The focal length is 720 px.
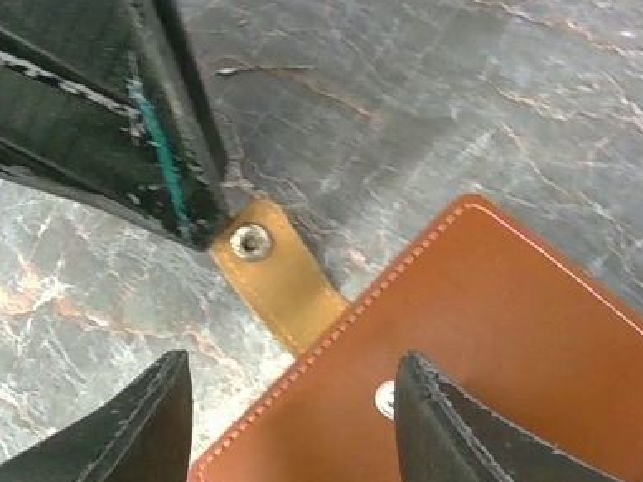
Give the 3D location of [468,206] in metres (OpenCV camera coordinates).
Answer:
(0.037, -0.009, 0.184)

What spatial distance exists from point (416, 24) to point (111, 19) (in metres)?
0.109

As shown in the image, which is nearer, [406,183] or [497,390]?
[497,390]

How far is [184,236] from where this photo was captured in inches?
6.78

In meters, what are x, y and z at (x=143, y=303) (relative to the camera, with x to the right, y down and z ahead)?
(-0.054, 0.019, 0.216)

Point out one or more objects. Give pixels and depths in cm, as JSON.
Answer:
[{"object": "short strap", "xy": [275, 277], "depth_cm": 18.6}]

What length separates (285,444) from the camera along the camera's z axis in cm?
17.3

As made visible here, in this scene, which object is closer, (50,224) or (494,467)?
(494,467)

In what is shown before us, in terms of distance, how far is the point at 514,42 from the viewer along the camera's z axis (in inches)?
8.48

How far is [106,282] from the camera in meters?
0.221

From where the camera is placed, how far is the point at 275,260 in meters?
0.183

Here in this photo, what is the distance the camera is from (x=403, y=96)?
21.8cm

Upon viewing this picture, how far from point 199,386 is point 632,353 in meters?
0.114

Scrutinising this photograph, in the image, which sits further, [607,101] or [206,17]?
[206,17]

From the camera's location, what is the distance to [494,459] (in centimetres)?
8.8

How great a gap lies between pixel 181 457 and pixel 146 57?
3.24 inches

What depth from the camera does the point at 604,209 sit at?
19.2cm

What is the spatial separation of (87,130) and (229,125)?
0.077 m
